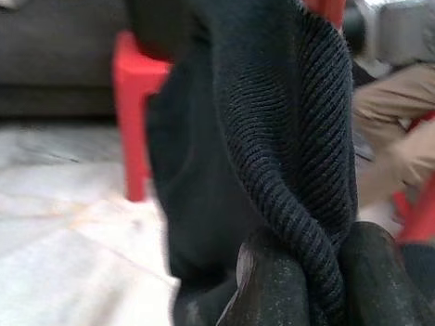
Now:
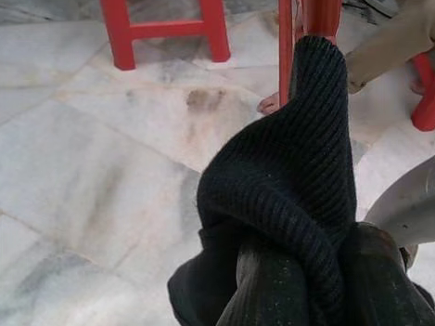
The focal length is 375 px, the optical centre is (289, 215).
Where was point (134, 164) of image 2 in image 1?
[134, 288]
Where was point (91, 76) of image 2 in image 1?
[103, 207]
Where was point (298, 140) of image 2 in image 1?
on the gripper
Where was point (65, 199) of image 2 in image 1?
[61, 322]
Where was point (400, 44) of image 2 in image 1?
[376, 184]
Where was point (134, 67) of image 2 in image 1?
[143, 199]
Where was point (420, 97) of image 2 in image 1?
[401, 226]
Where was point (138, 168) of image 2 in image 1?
[137, 292]
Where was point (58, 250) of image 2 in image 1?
out of view
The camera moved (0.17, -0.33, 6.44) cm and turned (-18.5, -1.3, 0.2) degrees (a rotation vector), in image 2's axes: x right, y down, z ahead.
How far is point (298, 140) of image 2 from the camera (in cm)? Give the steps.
Same point in image 1: it moves with the camera, so can't triangulate
Estimated depth ≈ 7.5 cm
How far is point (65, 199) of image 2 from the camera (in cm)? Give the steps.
Same point in image 1: (61, 322)
Lens distortion: small
Corrected for the turn = (61, 322) rotated by (18.5, 1.3, -0.2) degrees = (81, 198)
Disparity in x = 81 - 65 = 16 px
Pixels from centre = 81 - 289 = -208 px
Depth = (focal length × move right - pixels from centre × move ahead) / disparity = (375 × 0.17 - (-208) × 6.44) / 16 = (63.75 - (-1339.52)) / 16 = 1403.27 / 16 = 87.7 cm
